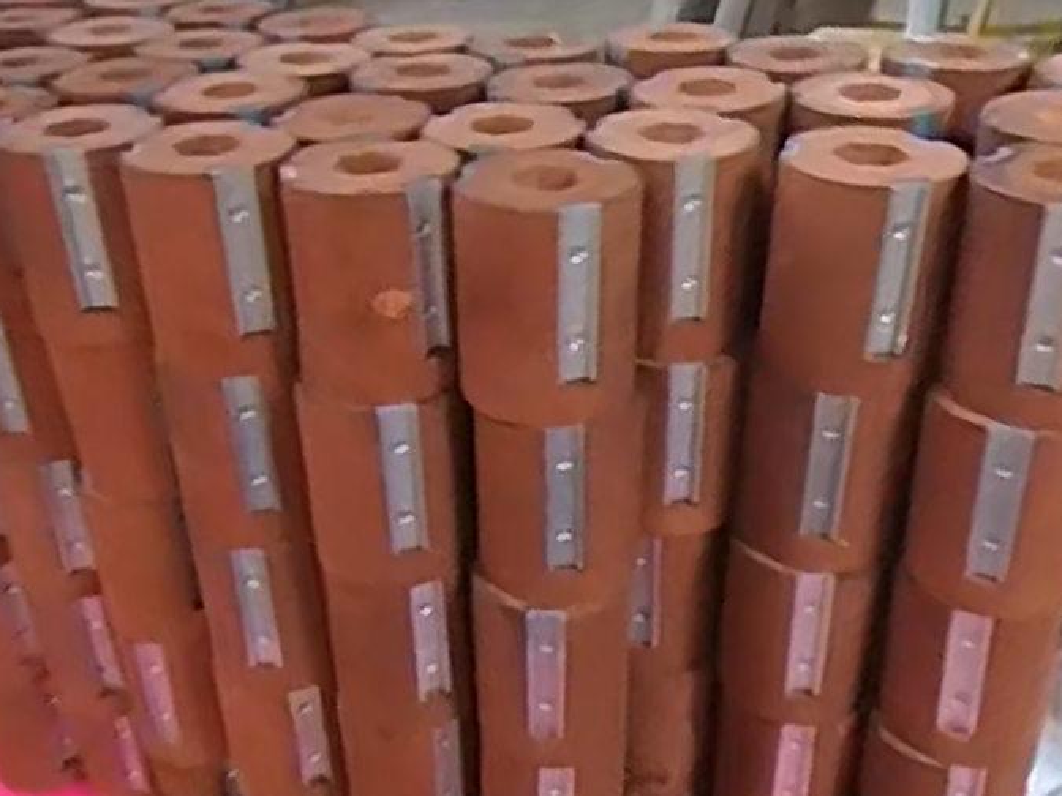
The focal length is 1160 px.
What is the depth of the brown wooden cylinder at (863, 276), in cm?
53.1
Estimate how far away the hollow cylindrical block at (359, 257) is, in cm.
54.7
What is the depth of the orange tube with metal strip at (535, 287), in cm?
52.1
